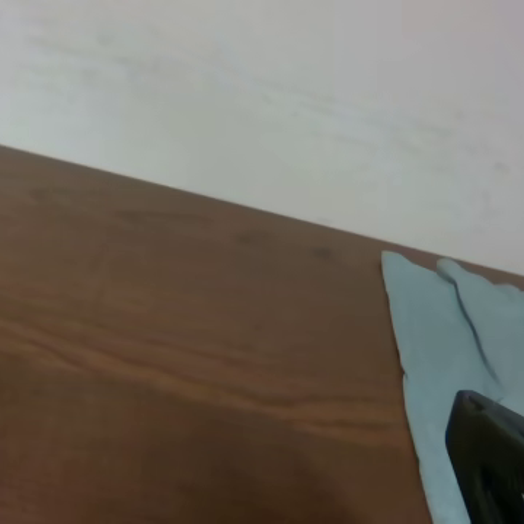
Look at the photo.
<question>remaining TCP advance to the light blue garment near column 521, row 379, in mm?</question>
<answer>262 mm</answer>
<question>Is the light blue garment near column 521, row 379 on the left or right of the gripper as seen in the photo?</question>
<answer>right</answer>
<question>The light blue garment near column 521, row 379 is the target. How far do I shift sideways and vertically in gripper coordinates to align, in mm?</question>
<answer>right by 272 mm, down by 196 mm</answer>
